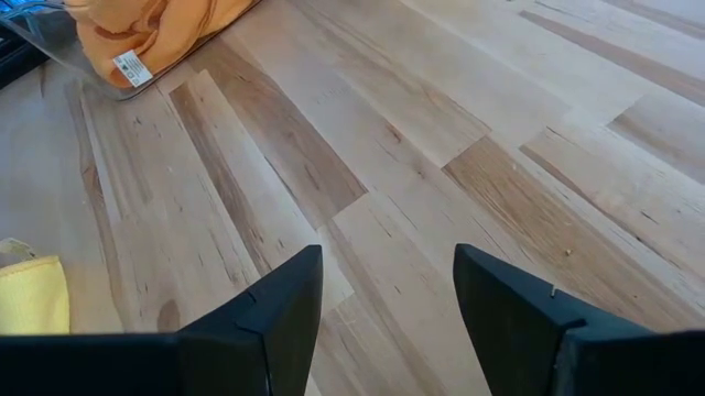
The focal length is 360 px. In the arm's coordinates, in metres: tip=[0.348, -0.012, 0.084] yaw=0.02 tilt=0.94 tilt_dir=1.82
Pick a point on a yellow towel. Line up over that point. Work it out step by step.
Yellow towel: pixel (33, 281)
Where the gripper would land: (434, 324)
Gap right in the picture ≈ -0.249 m
Gap up in the picture ≈ 0.032 m
Picture right, in the arm's axes = (cos(yaw), sin(yaw)) = (cos(0.02), sin(0.02)) = (1.000, 0.020)
Picture up, in the arm's axes = (-sin(yaw), cos(yaw)) = (-0.020, 1.000)
Move = gap right × picture right + gap up × picture up = -0.249 × (1.000, 0.020) + 0.032 × (-0.020, 1.000) = (-0.250, 0.027) m
Target = tip + move = (0.348, -0.012) + (-0.250, 0.027) = (0.098, 0.015) m
Distance to move = √((-0.250)² + 0.027²) = 0.251 m
Lined up to begin with (within 0.02 m)? 0.251 ≥ 0.02, so no
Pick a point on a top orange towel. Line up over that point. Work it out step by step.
Top orange towel: pixel (150, 26)
Where the gripper would land: (434, 324)
Gap right in the picture ≈ -0.232 m
Gap up in the picture ≈ 0.275 m
Picture right, in the arm's axes = (cos(yaw), sin(yaw)) = (cos(0.02), sin(0.02)) = (1.000, 0.020)
Picture up, in the arm's axes = (-sin(yaw), cos(yaw)) = (-0.020, 1.000)
Move = gap right × picture right + gap up × picture up = -0.232 × (1.000, 0.020) + 0.275 × (-0.020, 1.000) = (-0.238, 0.270) m
Target = tip + move = (0.348, -0.012) + (-0.238, 0.270) = (0.110, 0.258) m
Distance to move = √((-0.238)² + 0.270²) = 0.360 m
Lined up to begin with (within 0.02 m)? 0.360 ≥ 0.02, so no
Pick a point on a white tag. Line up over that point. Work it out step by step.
White tag: pixel (130, 66)
Where the gripper would land: (434, 324)
Gap right in the picture ≈ -0.259 m
Gap up in the picture ≈ 0.246 m
Picture right, in the arm's axes = (cos(yaw), sin(yaw)) = (cos(0.02), sin(0.02)) = (1.000, 0.020)
Picture up, in the arm's axes = (-sin(yaw), cos(yaw)) = (-0.020, 1.000)
Move = gap right × picture right + gap up × picture up = -0.259 × (1.000, 0.020) + 0.246 × (-0.020, 1.000) = (-0.264, 0.241) m
Target = tip + move = (0.348, -0.012) + (-0.264, 0.241) = (0.084, 0.229) m
Distance to move = √((-0.264)² + 0.241²) = 0.357 m
Lined up to begin with (within 0.02 m)? 0.357 ≥ 0.02, so no
